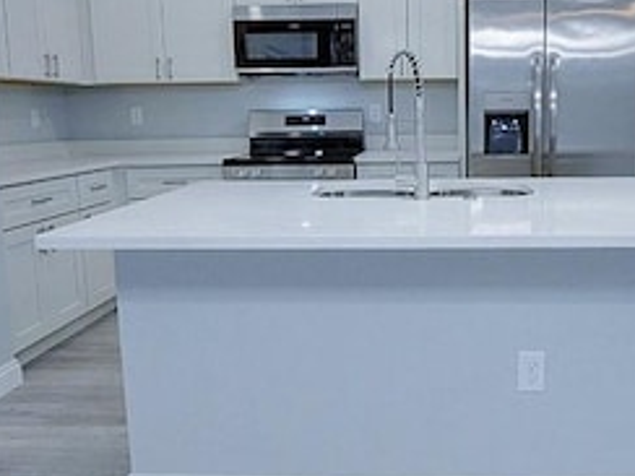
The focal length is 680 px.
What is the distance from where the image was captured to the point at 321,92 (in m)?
4.67

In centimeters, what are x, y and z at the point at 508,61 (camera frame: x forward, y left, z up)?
(371, -112, 103)

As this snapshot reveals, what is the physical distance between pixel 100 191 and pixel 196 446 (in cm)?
237

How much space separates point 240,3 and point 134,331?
2893mm

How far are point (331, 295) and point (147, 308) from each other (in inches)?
20.6

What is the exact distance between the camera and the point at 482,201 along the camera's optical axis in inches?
80.8

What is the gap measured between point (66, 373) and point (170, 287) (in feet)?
5.30

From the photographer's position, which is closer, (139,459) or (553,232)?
(553,232)

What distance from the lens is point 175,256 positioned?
6.47 ft

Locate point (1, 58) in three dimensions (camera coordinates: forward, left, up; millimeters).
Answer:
(3723, 1565, 936)

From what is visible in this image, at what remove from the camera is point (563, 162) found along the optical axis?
372 centimetres

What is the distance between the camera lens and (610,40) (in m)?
3.56

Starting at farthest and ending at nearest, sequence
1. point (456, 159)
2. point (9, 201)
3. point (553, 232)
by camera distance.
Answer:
point (456, 159) → point (9, 201) → point (553, 232)

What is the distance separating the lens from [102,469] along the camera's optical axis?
2468 millimetres

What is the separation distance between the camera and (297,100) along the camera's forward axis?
4.71 meters

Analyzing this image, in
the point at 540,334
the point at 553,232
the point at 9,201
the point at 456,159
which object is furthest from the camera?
the point at 456,159

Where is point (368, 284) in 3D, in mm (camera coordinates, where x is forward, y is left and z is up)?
(1893, -157, -124)

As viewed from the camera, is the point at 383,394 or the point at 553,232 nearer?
the point at 553,232

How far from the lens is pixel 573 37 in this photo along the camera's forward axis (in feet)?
11.8

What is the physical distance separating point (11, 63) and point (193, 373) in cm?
253

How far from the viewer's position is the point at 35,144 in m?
4.58

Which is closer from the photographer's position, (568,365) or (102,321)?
(568,365)

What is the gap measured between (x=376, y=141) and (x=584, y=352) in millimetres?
3029
